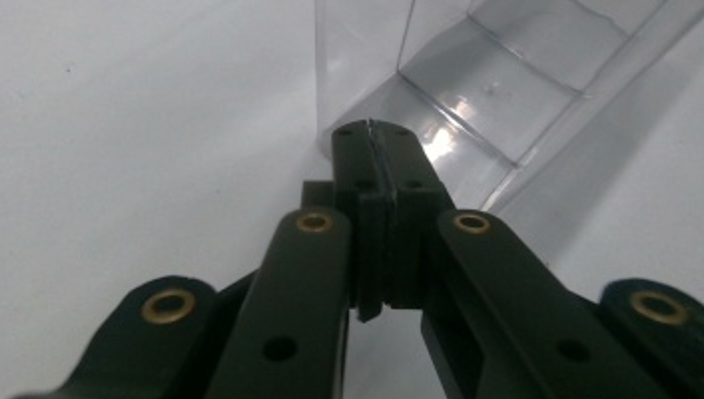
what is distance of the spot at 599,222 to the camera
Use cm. About 14 cm
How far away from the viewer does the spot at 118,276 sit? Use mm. About 123 mm
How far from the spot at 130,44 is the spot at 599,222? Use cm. About 18 cm
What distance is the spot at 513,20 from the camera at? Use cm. About 18 cm
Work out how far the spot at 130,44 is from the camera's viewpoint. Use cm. About 16 cm
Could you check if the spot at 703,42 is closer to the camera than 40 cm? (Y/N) Y
